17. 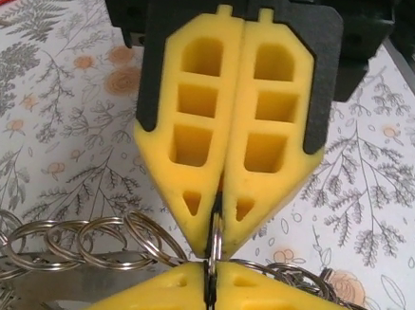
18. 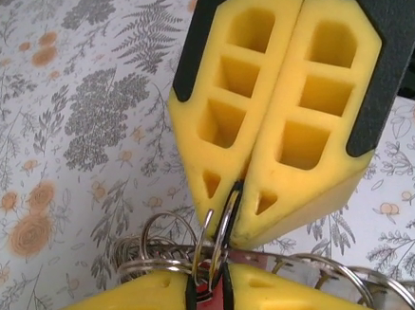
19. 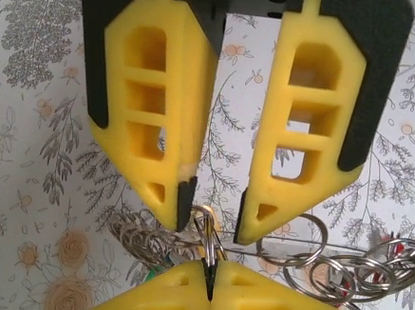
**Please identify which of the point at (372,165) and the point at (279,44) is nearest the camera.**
Of the point at (279,44) and the point at (372,165), the one nearer the lens is the point at (279,44).

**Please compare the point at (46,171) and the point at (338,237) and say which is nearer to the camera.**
Looking at the point at (46,171) and the point at (338,237), the camera sits closer to the point at (338,237).

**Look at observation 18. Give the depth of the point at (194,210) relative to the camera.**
From the lens, the point at (194,210) is about 13.3 inches away.

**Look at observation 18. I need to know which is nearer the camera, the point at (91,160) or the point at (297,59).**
Of the point at (297,59) and the point at (91,160), the one nearer the lens is the point at (297,59).

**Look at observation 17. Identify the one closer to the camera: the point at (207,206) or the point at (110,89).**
Between the point at (207,206) and the point at (110,89), the one more in the foreground is the point at (207,206).

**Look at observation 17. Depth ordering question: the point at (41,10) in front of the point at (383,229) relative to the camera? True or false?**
False

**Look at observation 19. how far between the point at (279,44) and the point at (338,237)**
The estimated distance from the point at (338,237) to the point at (279,44) is 9.6 inches.

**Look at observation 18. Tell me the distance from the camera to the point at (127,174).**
From where the picture was taken, the point at (127,174) is about 14.8 inches away.

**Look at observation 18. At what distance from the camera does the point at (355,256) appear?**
Along the camera's viewing axis, the point at (355,256) is 11.2 inches out.

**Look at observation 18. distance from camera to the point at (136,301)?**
Relative to the camera, the point at (136,301) sits at a depth of 2.8 inches.

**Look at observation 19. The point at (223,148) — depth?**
The point at (223,148) appears at a camera distance of 12.8 inches.

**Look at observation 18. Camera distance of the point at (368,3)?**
The point at (368,3) has a depth from the camera of 3.2 inches.

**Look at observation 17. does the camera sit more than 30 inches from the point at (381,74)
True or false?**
False

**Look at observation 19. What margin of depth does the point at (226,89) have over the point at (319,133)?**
Seen from the camera, the point at (226,89) lies further off than the point at (319,133) by about 10.0 inches.

